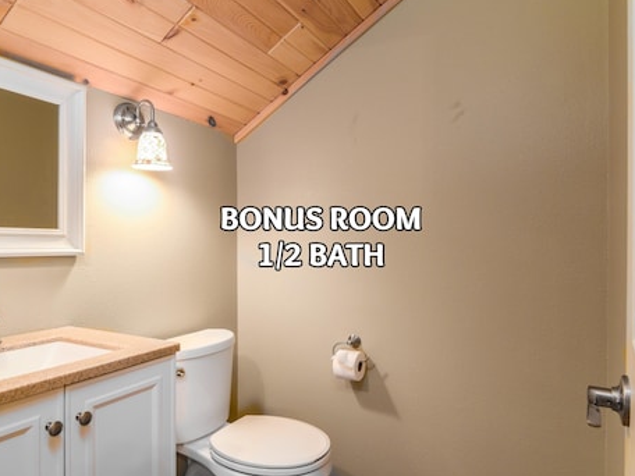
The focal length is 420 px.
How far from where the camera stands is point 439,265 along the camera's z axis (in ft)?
5.70

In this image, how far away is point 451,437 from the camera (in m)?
1.70

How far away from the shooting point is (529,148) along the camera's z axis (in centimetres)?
158

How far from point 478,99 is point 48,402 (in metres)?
1.73

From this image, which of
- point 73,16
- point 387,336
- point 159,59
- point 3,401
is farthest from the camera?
point 387,336

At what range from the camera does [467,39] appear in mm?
1704

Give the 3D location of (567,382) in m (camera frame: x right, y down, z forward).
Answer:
(0.91, 0.53, 1.50)

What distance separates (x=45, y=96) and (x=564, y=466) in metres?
2.24

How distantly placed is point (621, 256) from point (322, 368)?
131 cm

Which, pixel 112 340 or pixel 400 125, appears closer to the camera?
pixel 112 340

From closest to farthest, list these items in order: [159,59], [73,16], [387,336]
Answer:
[73,16] < [159,59] < [387,336]

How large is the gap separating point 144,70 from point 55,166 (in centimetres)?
48

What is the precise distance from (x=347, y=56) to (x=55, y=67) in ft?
3.87

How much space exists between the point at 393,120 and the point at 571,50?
0.69 meters

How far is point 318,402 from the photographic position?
6.58 feet

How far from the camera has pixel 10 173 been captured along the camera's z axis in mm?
1332

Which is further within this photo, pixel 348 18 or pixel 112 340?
pixel 348 18

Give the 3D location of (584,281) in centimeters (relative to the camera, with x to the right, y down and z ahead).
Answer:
(95, 16, 148)

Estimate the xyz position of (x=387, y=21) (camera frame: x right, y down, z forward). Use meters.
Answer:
(0.31, -0.96, 1.86)

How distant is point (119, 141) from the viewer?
164cm

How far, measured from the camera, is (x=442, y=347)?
1724 millimetres

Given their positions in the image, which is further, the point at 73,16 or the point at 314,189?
the point at 314,189

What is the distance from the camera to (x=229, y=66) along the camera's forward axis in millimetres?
1742
